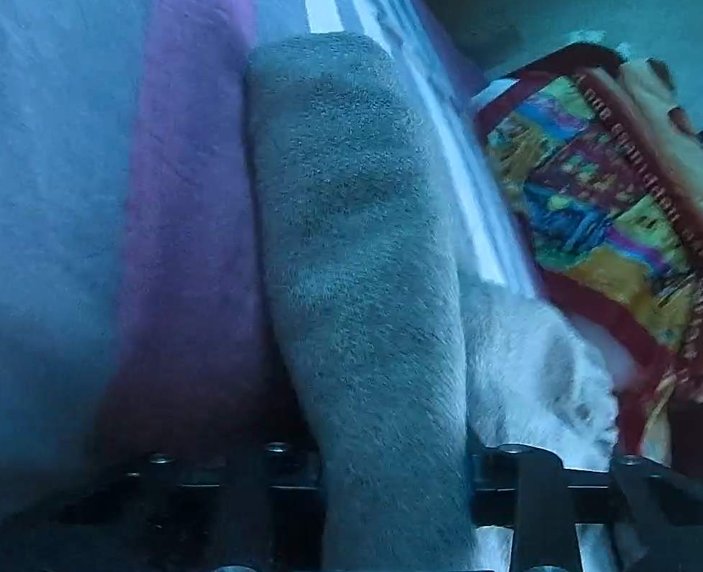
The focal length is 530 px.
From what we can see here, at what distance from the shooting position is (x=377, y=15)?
45.1 centimetres

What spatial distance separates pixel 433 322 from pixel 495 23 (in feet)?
6.494

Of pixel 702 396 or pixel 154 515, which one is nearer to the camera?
pixel 154 515

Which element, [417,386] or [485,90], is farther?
[485,90]

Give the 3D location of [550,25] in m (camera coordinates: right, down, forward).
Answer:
(0.699, -0.940, 1.652)

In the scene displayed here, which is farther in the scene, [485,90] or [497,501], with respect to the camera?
[485,90]

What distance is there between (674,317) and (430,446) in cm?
79.4

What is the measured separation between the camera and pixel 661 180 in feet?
2.611

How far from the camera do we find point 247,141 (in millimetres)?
142

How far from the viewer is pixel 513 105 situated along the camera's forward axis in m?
0.941

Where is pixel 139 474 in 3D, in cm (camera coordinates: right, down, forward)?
(-3.8, 3.3, 8.5)

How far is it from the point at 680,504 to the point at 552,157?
2.930 feet

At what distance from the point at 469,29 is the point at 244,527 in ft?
6.690

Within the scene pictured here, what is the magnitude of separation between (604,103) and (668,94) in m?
0.132

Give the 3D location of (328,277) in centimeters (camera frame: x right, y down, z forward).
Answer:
(-0.5, -0.2, 11.9)

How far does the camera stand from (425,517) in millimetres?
91

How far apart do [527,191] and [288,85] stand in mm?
802

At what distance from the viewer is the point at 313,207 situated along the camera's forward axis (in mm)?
129

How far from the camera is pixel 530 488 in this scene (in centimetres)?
8.5

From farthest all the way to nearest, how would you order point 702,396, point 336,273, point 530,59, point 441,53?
point 530,59, point 441,53, point 702,396, point 336,273

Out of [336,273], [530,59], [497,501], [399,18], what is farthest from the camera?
[530,59]

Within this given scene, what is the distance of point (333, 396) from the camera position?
0.106 meters

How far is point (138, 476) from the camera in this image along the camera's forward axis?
0.278 feet
